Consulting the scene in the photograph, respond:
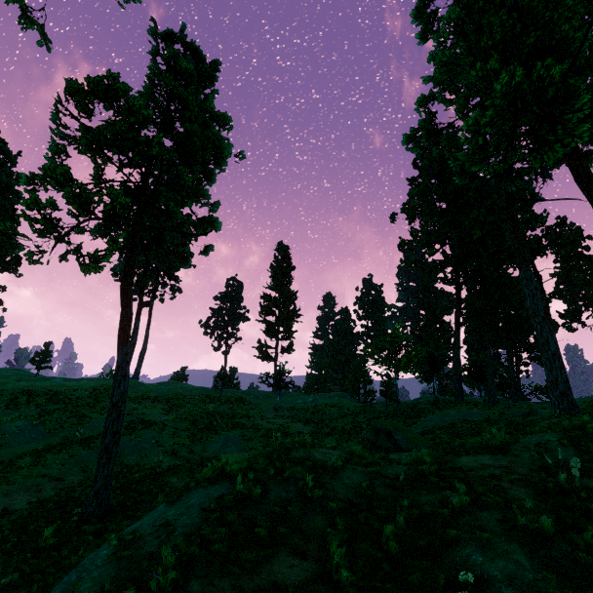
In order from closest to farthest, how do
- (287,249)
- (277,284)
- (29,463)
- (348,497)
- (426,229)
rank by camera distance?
(348,497), (29,463), (426,229), (277,284), (287,249)

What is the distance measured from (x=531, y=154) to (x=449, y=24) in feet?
20.2

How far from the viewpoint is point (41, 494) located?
13.8 metres

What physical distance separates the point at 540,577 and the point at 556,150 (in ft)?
34.7

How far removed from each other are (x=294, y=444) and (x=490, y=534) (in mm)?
7781

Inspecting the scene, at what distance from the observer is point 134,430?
20.6 m

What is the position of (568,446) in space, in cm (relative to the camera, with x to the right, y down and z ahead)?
(808, 446, 917)

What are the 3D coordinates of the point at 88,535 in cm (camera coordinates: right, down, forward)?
(-631, 727, 948)

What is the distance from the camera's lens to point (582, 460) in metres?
8.42

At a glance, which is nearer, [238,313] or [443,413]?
[443,413]

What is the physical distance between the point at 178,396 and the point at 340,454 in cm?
2883

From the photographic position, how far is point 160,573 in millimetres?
4924

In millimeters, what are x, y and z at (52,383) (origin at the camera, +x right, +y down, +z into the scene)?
(-25810, 9262, 33195)

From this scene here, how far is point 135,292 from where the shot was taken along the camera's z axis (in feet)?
149

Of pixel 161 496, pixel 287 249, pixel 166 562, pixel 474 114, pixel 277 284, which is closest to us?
pixel 166 562

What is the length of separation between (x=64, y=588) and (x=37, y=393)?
98.0 feet

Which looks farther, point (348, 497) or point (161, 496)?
point (161, 496)

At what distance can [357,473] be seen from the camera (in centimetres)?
907

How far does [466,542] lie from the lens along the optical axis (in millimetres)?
5481

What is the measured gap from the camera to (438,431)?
17522 mm

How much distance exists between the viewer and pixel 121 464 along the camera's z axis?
17.5m

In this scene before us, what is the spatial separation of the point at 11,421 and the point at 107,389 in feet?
35.4
